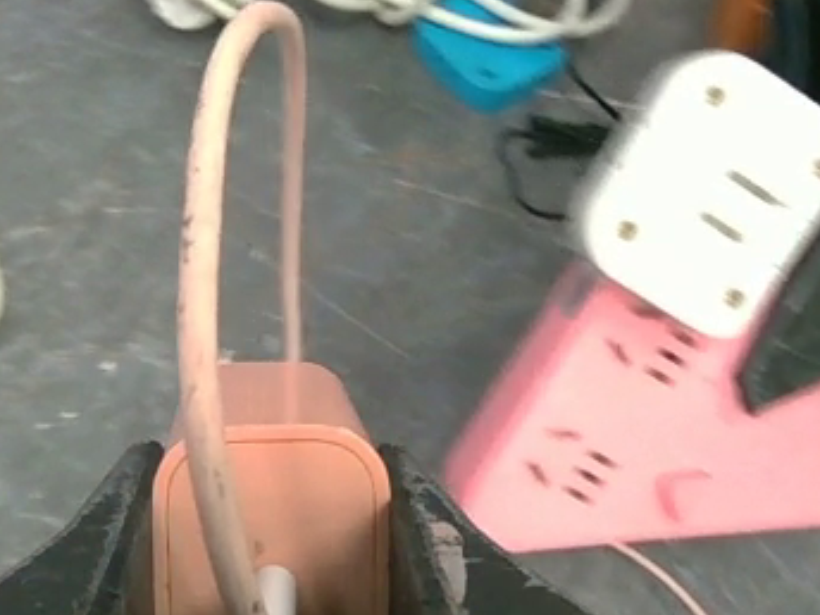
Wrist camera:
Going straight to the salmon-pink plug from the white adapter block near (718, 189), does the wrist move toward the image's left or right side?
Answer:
Left
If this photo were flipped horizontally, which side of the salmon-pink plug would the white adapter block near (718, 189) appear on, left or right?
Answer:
Left
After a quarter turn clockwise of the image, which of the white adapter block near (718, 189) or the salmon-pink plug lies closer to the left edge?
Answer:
The salmon-pink plug
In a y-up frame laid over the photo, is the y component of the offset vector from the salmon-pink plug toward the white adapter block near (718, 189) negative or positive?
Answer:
Positive
